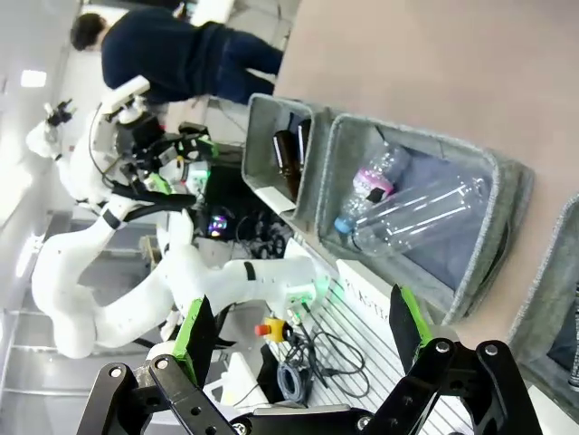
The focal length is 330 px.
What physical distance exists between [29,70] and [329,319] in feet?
13.769

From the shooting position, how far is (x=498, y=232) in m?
0.311

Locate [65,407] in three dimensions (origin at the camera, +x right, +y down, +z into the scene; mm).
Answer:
(-2219, 1817, 2368)

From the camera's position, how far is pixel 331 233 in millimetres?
564

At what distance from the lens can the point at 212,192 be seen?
1.857 meters

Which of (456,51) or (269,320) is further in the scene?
(269,320)

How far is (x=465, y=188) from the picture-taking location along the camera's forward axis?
403mm

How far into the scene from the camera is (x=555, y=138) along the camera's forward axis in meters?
0.291

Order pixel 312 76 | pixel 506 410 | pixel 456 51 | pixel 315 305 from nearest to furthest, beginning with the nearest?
pixel 506 410 < pixel 456 51 < pixel 312 76 < pixel 315 305

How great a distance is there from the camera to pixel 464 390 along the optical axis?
102 millimetres

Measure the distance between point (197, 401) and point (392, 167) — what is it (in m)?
0.481

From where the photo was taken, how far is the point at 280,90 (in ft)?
2.908

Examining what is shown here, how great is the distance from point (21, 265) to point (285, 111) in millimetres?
4448

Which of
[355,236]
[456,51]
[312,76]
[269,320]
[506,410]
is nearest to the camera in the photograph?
[506,410]

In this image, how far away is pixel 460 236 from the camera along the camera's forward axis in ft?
1.334

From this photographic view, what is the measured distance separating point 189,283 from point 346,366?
444 millimetres

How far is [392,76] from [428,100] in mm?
100

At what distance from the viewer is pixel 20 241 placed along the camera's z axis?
3.333 metres

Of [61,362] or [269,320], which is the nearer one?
[269,320]

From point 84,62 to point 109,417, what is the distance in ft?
16.809

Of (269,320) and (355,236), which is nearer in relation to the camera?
(355,236)

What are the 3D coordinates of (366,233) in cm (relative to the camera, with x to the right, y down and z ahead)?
(13.3, 1.6, 55.8)

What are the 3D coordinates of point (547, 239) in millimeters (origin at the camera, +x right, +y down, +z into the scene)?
(302, 18, 302)
